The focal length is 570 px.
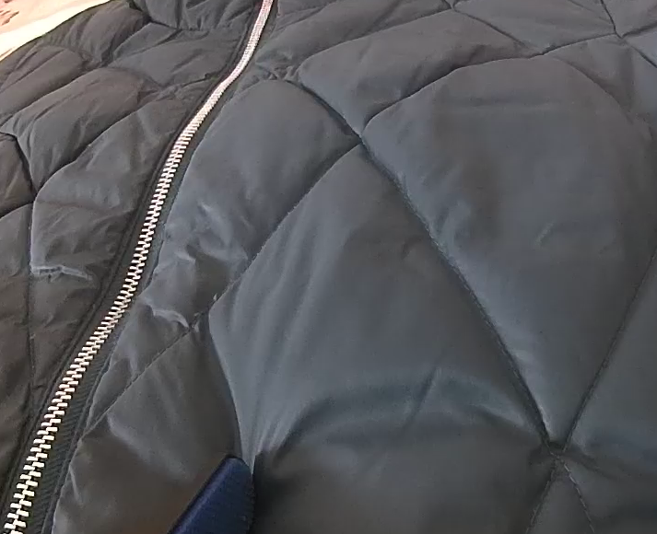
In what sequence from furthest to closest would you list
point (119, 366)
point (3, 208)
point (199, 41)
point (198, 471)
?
1. point (199, 41)
2. point (3, 208)
3. point (119, 366)
4. point (198, 471)

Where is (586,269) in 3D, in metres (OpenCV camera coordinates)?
(0.057, 0.000, 0.118)

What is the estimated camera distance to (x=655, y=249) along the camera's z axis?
0.120 meters

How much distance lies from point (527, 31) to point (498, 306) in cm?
15.5

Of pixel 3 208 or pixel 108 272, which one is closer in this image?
pixel 108 272

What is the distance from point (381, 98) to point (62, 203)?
0.121 m

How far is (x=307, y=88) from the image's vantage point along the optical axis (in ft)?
0.687

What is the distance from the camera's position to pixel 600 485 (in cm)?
8.4

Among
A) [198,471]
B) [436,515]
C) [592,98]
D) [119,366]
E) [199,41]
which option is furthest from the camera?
[199,41]

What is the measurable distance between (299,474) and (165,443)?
0.031 meters

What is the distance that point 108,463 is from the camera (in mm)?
112

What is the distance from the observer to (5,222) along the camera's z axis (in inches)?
7.72

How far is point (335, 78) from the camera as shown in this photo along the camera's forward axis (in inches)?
8.05

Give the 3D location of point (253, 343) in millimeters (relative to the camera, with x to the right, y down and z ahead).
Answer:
(-17, 17, 127)

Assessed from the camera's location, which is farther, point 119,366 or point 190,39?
point 190,39

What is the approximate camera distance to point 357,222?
0.144 m

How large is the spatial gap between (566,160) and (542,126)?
1.7cm

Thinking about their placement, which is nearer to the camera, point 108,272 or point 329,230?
point 329,230

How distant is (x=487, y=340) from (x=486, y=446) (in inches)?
0.96

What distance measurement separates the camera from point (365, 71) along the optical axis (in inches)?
7.98

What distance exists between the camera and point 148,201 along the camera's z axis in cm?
19.0

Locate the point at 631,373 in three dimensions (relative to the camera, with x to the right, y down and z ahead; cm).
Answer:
(5.8, 2.1, 9.8)

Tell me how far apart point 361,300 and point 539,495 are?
0.058 m
